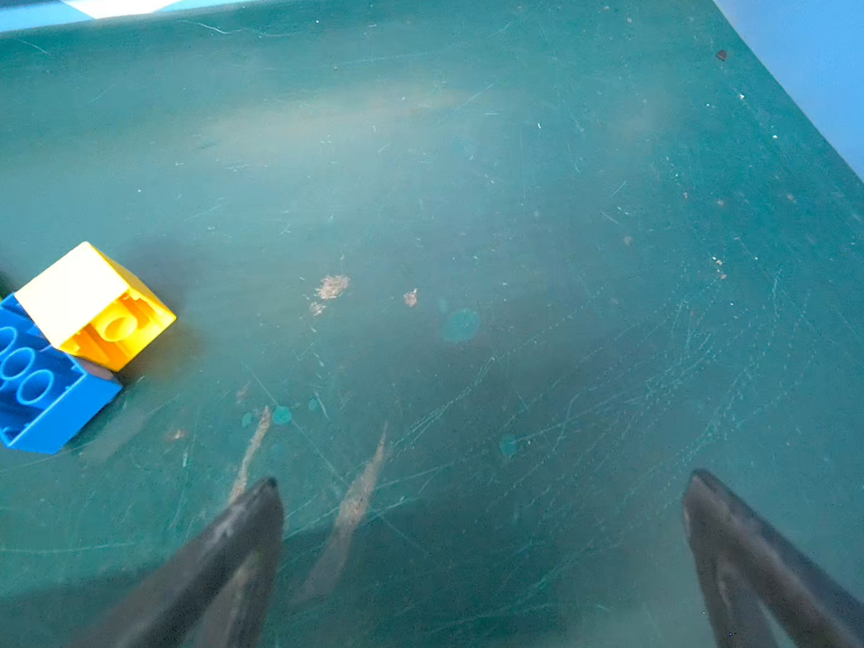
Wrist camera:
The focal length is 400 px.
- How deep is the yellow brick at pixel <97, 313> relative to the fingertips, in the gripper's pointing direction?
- 81 mm
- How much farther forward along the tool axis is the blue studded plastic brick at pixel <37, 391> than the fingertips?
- 68 mm
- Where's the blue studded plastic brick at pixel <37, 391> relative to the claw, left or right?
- left
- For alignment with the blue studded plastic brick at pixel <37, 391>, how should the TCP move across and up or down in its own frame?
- left by 180 mm, down by 30 mm
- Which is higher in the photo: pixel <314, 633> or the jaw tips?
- the jaw tips
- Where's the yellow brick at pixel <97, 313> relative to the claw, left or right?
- left
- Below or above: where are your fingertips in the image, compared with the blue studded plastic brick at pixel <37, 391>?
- below
